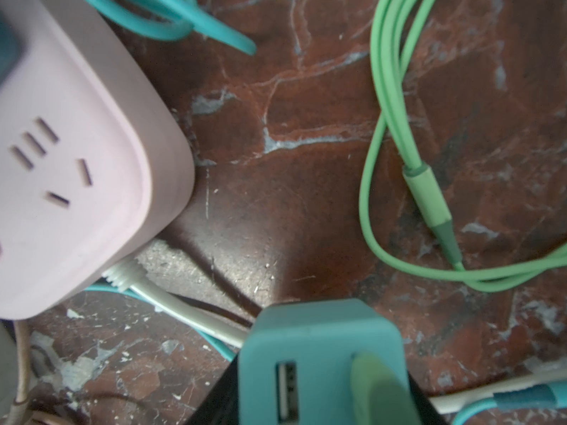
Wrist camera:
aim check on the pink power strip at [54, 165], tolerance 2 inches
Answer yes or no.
No
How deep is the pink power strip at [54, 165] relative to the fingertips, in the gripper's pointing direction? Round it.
1 centimeter
